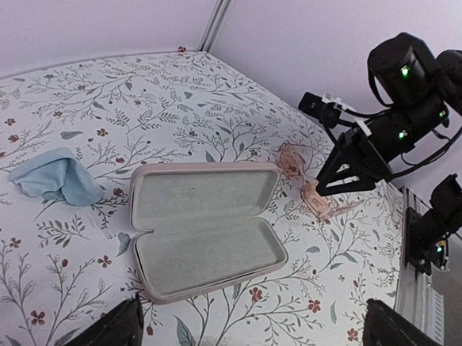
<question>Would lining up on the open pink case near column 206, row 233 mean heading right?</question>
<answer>no</answer>
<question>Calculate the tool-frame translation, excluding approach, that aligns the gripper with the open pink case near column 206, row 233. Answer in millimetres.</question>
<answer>50 mm left and 87 mm down</answer>
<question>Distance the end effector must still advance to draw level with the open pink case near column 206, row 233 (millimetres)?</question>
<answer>173 mm</answer>
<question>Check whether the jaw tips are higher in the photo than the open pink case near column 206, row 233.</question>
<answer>no</answer>
